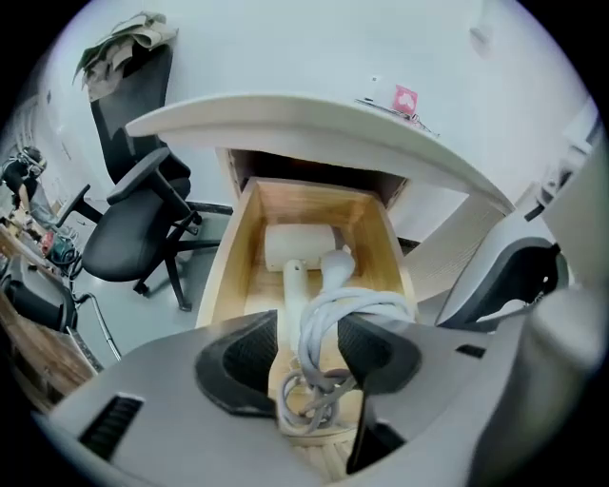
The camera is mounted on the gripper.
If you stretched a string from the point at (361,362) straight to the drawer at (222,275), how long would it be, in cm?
Straight line: 14.0 centimetres.
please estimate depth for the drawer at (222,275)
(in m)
The depth is 0.128 metres.
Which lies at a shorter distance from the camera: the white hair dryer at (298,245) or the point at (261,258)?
The white hair dryer at (298,245) is nearer.
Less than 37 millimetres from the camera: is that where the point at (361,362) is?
no
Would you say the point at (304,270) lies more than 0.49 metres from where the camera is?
no
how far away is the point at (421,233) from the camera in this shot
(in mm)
I'd estimate 876 millimetres.
